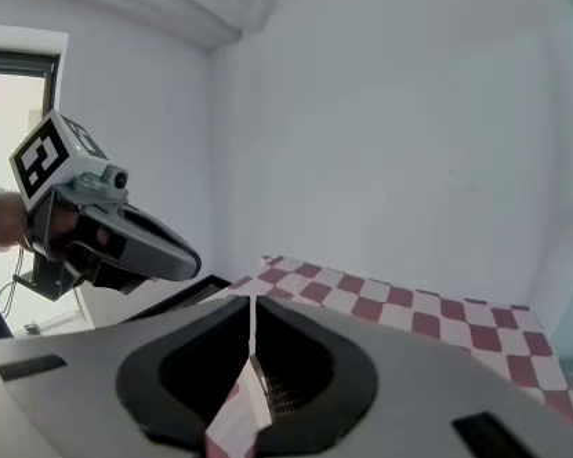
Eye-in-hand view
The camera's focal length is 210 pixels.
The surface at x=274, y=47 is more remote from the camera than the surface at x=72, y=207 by 902 mm.
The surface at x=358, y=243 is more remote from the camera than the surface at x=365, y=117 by 208 mm.
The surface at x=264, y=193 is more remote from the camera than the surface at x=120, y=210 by 1181 mm.
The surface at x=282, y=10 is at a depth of 900 mm.
